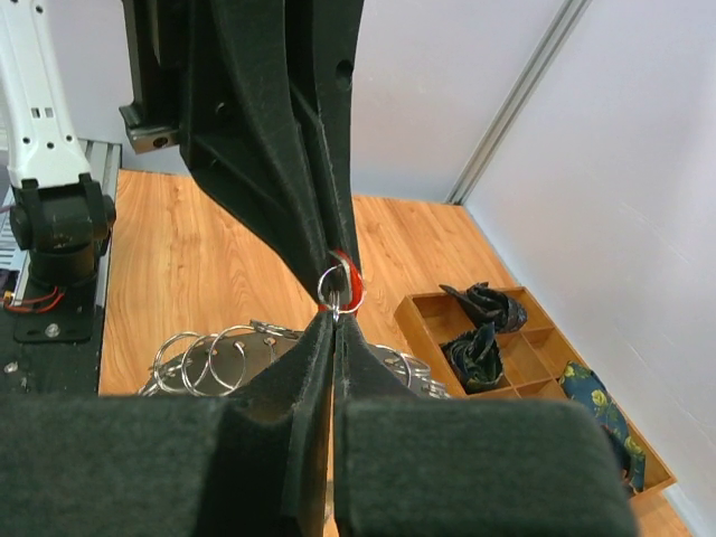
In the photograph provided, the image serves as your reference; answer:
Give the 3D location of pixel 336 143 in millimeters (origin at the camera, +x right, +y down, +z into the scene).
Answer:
(-6, -42, 151)

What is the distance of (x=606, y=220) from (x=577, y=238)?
0.060m

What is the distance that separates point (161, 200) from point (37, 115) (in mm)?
290

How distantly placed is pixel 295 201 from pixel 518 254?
32.40 inches

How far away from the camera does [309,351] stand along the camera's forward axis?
10.5 cm

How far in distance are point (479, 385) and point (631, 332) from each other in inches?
12.26

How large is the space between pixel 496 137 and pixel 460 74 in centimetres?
17.5

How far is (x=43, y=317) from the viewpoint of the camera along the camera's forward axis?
1.561 ft

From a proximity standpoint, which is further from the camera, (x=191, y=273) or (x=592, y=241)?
(x=592, y=241)

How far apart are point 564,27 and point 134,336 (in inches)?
34.64

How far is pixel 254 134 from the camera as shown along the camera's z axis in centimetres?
13.3

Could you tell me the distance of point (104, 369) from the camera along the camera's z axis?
46.5 centimetres

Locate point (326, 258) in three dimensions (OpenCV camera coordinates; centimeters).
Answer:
(-1.0, -0.2, 15.8)

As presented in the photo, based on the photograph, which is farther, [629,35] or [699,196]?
[629,35]

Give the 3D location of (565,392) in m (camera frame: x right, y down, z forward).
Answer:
(0.298, 0.178, 0.610)

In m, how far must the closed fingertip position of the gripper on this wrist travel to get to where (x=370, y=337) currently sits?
0.490

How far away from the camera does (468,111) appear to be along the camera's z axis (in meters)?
0.899

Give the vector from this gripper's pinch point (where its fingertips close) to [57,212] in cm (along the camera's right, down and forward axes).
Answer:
(-28.3, -7.2, 27.1)

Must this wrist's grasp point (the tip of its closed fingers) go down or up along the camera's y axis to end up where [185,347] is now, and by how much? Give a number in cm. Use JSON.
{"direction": "down", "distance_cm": 7.8}

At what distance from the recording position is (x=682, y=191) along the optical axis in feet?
2.050

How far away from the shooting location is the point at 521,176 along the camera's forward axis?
2.926 feet

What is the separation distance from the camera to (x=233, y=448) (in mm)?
37

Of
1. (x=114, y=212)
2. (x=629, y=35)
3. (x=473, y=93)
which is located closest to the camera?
(x=114, y=212)

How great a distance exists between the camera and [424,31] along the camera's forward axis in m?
0.754

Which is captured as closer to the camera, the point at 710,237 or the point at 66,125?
the point at 66,125

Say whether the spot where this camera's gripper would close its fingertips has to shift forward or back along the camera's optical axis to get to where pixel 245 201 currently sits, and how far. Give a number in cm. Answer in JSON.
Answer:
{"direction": "forward", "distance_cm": 2.9}

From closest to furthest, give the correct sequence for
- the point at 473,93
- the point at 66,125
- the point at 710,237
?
the point at 66,125, the point at 710,237, the point at 473,93
